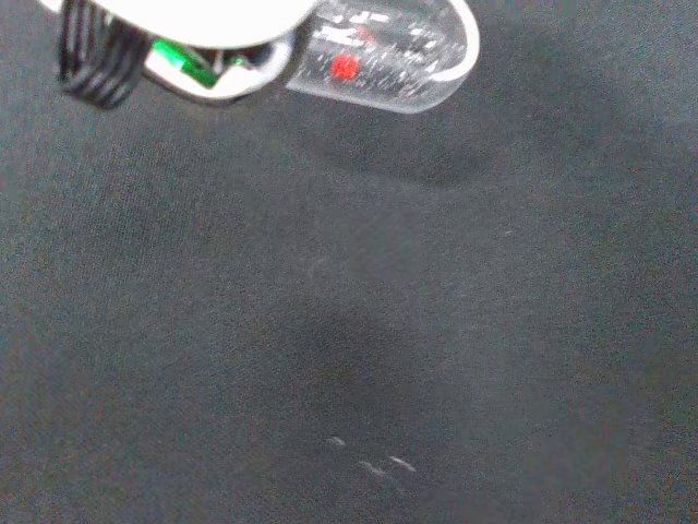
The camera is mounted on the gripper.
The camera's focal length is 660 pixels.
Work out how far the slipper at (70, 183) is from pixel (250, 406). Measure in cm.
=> No slipper in view.
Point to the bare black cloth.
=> (349, 328)
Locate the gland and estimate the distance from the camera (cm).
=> Not in this picture.
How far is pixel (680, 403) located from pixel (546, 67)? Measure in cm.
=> 10.1 centimeters.
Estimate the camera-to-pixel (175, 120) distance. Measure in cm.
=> 17.7 centimeters.
